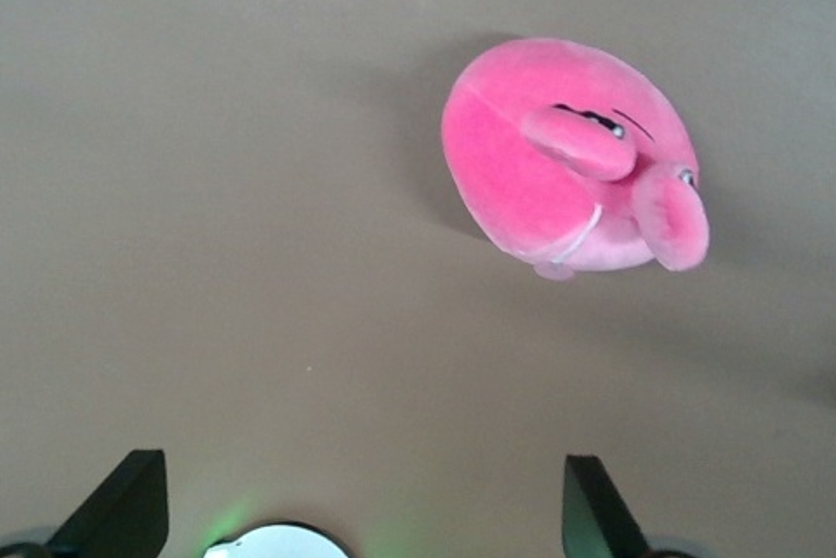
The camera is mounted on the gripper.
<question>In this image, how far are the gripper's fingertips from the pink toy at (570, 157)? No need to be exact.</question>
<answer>0.25 metres</answer>
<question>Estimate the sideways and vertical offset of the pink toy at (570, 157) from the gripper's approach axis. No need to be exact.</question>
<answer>right: 0.10 metres and up: 0.09 metres</answer>
